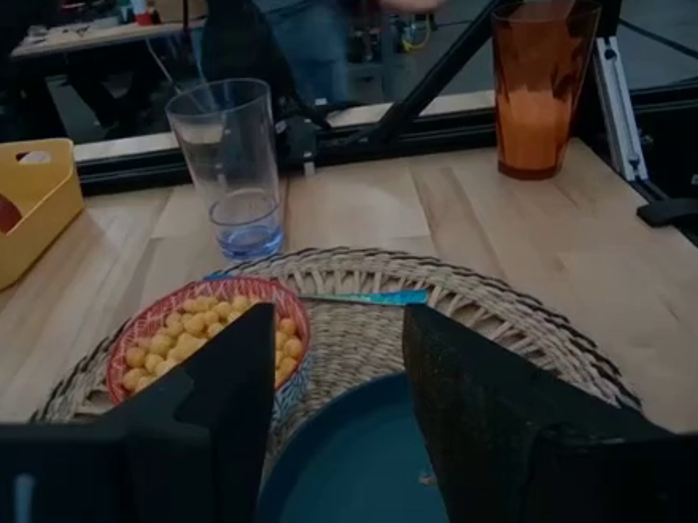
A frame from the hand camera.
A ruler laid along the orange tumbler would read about one hundred sixty-eight millimetres.
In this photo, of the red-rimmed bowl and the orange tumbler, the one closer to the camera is the red-rimmed bowl.
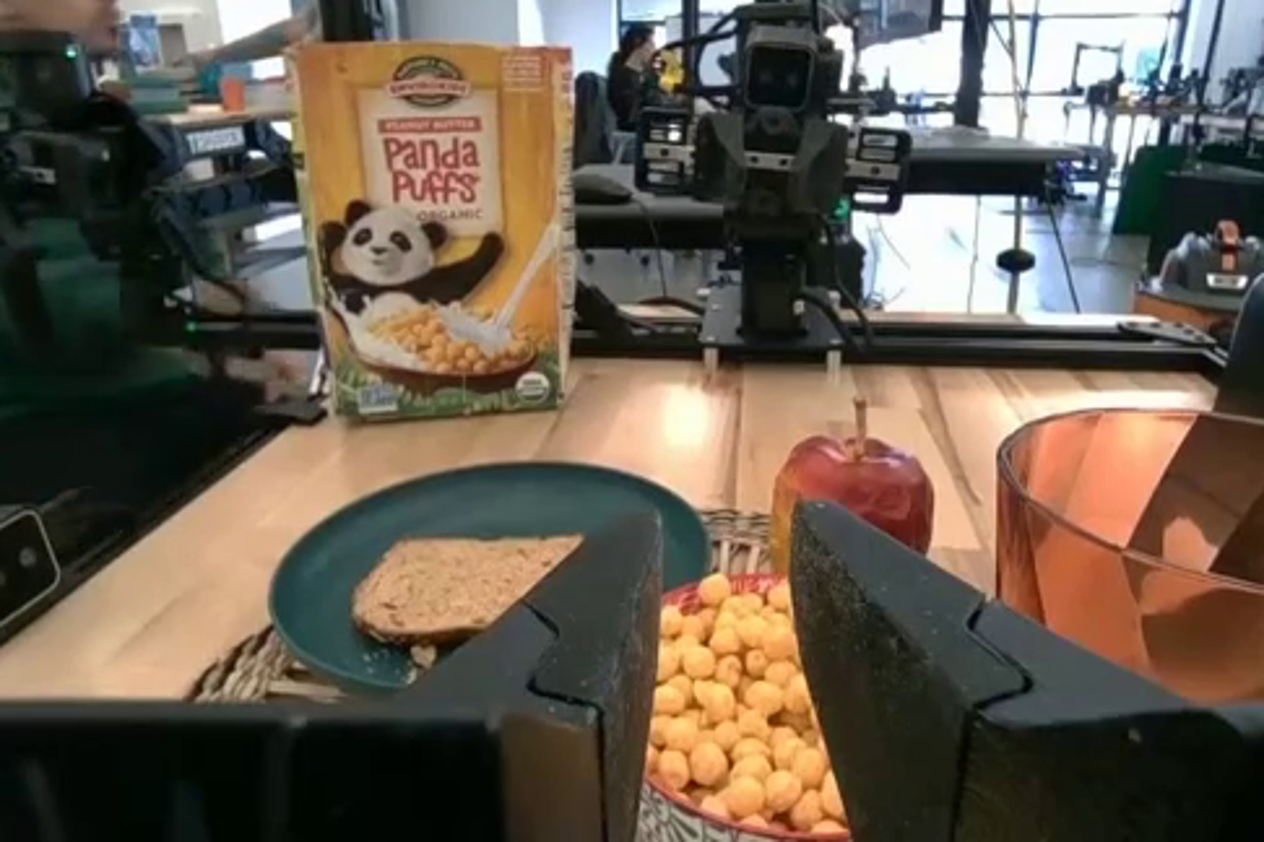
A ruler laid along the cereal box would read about two hundred fifty-eight millimetres.
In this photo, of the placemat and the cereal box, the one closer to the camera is the placemat.
